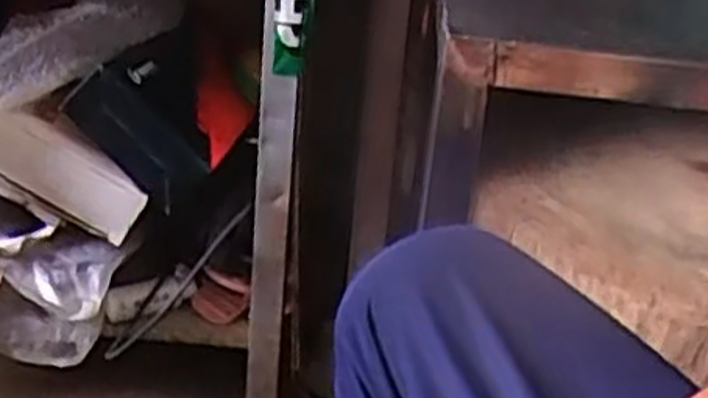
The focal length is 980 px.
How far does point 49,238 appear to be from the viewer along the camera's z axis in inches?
30.64

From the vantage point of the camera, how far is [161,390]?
979 millimetres

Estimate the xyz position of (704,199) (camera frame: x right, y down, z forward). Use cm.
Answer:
(29.0, -0.1, 82.2)

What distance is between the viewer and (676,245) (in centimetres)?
74.8

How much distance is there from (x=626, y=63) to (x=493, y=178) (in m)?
0.354

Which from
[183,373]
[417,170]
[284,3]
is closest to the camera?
[284,3]

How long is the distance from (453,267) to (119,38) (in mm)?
453

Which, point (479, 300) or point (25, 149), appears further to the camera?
point (25, 149)

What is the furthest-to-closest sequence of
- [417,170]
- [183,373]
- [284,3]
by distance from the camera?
[417,170] > [183,373] > [284,3]

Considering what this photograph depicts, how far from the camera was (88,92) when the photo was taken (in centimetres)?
72.8

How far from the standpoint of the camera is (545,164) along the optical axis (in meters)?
0.834

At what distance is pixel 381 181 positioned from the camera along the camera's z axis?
0.746m

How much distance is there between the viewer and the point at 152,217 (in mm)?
766

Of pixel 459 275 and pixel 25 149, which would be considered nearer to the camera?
pixel 459 275

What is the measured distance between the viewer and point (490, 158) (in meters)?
0.838

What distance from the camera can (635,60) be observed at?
0.457m

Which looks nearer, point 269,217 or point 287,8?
point 287,8

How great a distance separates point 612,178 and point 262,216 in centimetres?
29.6

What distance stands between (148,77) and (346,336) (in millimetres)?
388

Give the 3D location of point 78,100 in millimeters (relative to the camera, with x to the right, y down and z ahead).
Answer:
(-209, -75, 734)

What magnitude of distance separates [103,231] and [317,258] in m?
0.480

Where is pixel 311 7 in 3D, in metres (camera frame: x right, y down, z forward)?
(-0.030, -0.135, 0.681)

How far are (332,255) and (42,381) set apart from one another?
0.399 metres
